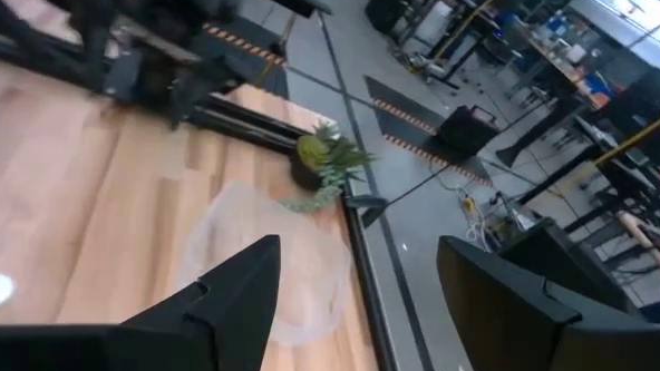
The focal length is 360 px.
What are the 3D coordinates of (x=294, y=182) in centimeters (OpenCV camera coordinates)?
(-6.4, -0.6, 66.5)

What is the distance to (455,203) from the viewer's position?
115.55 inches

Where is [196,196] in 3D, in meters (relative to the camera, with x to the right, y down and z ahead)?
(-0.193, 0.016, 0.526)

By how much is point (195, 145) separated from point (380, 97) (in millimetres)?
3090

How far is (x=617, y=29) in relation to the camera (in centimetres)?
416.6

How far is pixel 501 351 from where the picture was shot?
75mm

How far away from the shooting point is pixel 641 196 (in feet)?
7.552

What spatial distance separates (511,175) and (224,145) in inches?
161.75

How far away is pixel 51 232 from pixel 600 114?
3.304 m

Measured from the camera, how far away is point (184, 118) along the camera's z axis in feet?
1.966

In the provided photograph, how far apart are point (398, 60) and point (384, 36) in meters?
0.552

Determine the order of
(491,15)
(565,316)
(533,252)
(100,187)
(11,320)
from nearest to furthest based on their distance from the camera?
(565,316) → (11,320) → (100,187) → (533,252) → (491,15)

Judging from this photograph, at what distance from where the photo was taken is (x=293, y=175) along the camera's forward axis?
2.167 ft

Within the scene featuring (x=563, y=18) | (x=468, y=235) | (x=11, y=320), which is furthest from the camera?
(x=563, y=18)

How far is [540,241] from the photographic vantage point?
2.098 m

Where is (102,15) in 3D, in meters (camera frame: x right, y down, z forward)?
(-0.195, -0.146, 0.309)

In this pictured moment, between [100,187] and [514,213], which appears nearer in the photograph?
[100,187]

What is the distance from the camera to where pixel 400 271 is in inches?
80.38

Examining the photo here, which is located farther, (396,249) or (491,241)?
(491,241)

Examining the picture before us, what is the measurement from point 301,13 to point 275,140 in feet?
1.615

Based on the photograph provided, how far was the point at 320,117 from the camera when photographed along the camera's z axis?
858 mm

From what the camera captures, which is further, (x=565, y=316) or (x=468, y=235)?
(x=468, y=235)

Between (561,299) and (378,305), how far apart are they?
0.525 meters
